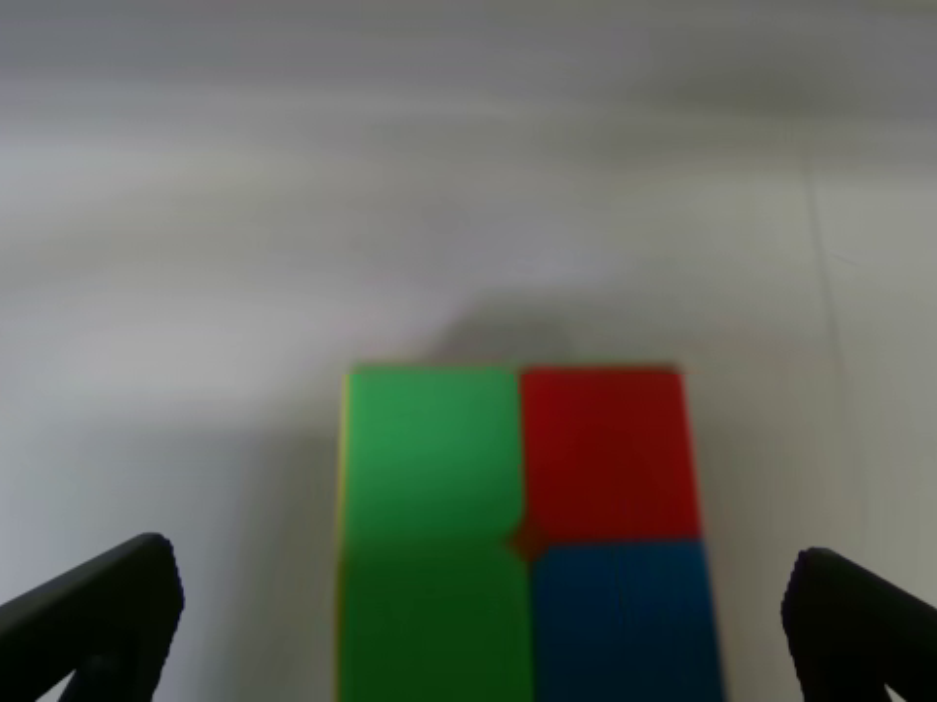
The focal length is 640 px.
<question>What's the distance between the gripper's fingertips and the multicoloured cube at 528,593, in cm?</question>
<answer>About 1.5 cm</answer>
